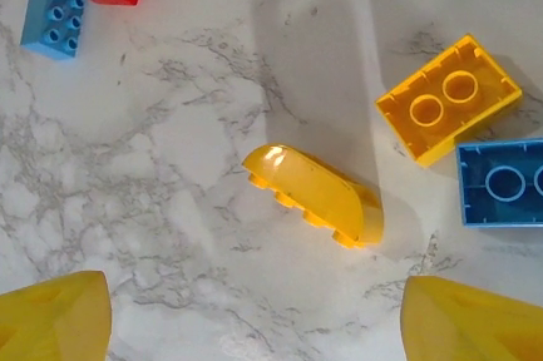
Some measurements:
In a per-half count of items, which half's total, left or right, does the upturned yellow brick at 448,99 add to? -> right
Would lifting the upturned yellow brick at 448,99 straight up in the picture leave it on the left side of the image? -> no
